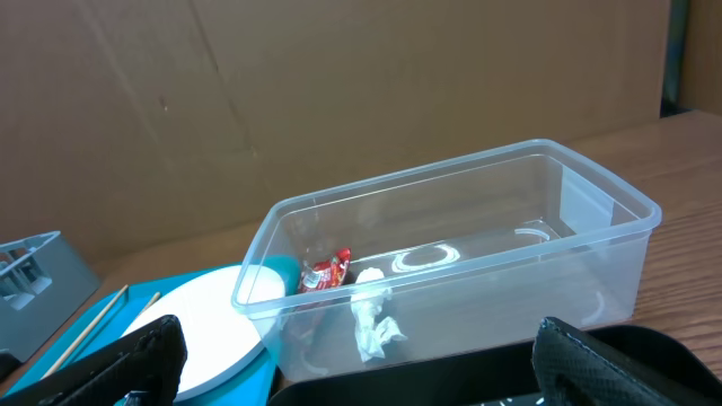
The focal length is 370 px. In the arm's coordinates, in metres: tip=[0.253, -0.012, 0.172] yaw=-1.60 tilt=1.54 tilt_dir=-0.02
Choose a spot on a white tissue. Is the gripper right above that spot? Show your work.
White tissue: pixel (375, 334)
Going straight down, the gripper lands: below the image
Offset right in the image ≈ -0.025 m
Offset up in the image ≈ 0.142 m
Image right, in the arm's axes = (cos(yaw), sin(yaw)) = (cos(-1.60), sin(-1.60)) = (-0.029, -1.000)
Image up, in the arm's axes = (-sin(yaw), cos(yaw)) = (1.000, -0.029)
Move = offset right × image right + offset up × image up = -0.025 × (-0.029, -1.000) + 0.142 × (1.000, -0.029) = (0.143, 0.021) m
Goal = tip + move = (0.253, -0.012) + (0.143, 0.021) = (0.396, 0.009) m
Length of the move = √(0.143² + 0.021²) = 0.145 m
Lined up (within 0.02 m)? 0.145 ≥ 0.02, so no
